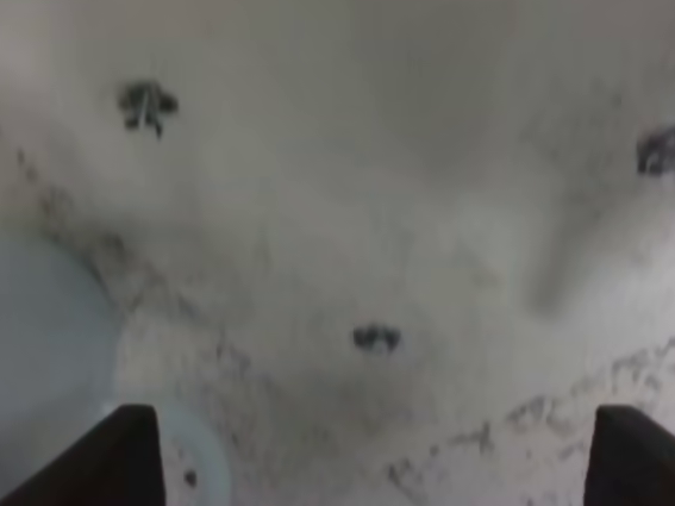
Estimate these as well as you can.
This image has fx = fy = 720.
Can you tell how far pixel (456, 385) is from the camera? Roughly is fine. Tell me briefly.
Roughly 16 cm from the viewpoint.
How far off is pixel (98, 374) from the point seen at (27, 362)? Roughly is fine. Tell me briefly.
~2 cm
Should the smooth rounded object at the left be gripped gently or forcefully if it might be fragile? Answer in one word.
Gently
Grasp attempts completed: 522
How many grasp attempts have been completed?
522 grasp attempts have been completed.
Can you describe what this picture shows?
A blurry close-up of a pale surface with dark marks and speckles, with a smooth, pale rounded object at the left and dark gripper fingertips in the bottom corners.
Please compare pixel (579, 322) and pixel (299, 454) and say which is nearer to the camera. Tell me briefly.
Pixel (579, 322), it seems.
